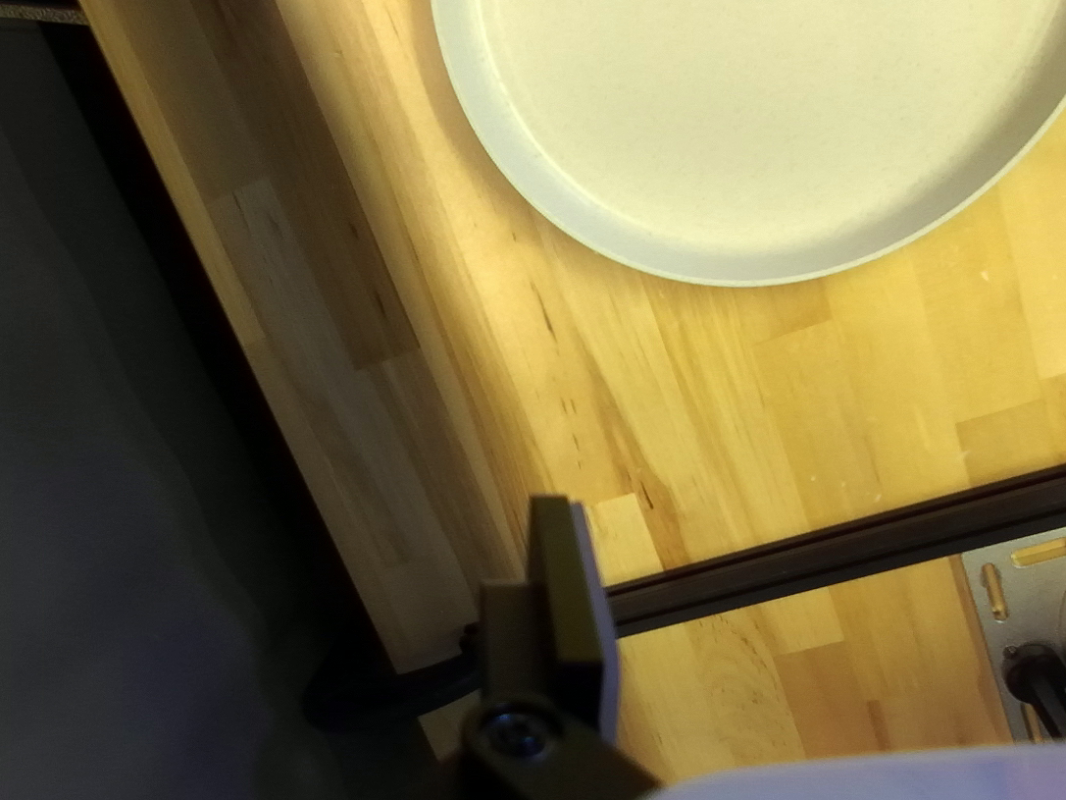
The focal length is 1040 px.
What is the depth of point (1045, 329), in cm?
42.6
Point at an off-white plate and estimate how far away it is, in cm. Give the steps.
Location: (745, 132)
Opposite edges: (479, 135), (1038, 135)
Apparent size = 1038 − 479 = 559 px
True size ≈ 21.4 cm
Distance from the camera = focal length × true size ÷ apparent size = 1040 × 21.4 ÷ 559 = 39.8 cm
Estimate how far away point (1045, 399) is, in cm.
43.7
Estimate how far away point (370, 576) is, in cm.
54.0
